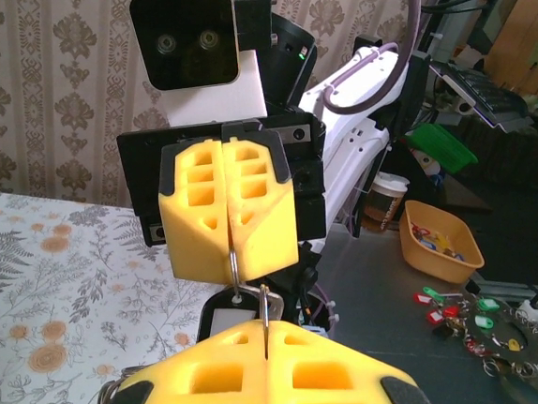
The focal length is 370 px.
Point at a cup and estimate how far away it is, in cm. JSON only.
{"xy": [390, 187], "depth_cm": 84.5}
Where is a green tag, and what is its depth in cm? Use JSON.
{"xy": [427, 291], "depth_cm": 73.7}
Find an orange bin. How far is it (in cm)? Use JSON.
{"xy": [455, 270], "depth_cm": 76.5}
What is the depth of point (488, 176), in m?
3.65
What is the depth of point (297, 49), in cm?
23.7
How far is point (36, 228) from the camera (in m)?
0.62
